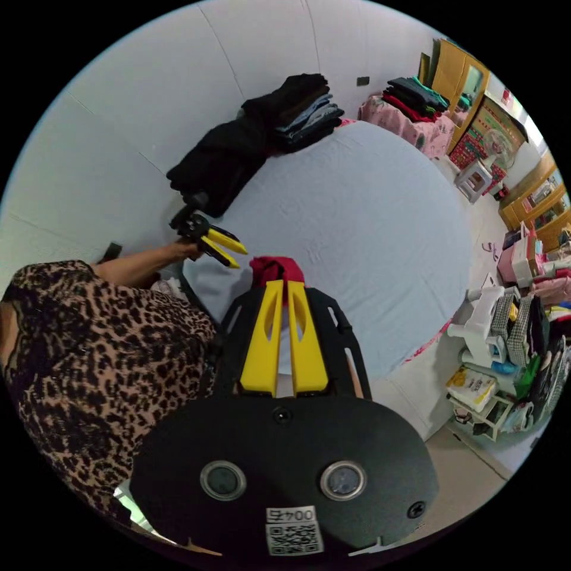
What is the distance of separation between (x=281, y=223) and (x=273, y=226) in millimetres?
35

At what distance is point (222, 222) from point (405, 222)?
0.785 meters

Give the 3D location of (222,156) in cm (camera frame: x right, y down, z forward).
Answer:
(-26.8, -55.9, 52.6)

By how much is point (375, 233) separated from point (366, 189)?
0.689 feet

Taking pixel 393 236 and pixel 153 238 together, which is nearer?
pixel 393 236

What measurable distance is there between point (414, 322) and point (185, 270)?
3.270 ft

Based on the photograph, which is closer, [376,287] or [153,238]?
[376,287]

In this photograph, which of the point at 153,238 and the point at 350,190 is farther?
the point at 153,238

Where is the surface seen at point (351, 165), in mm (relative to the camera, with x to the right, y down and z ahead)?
(291, -580, 606)

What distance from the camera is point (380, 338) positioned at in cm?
53.0

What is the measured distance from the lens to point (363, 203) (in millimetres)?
579

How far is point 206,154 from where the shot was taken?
0.505 metres

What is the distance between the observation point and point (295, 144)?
62.5 centimetres

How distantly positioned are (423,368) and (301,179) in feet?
6.615

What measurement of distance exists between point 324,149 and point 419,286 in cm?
75.6

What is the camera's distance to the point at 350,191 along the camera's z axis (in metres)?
0.593

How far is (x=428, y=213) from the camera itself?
1.704 ft

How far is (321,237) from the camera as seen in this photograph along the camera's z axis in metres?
0.598

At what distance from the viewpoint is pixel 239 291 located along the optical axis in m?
0.635

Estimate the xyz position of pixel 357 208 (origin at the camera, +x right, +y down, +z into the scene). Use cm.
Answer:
(27.4, -32.9, 58.1)

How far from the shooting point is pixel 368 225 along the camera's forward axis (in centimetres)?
56.7
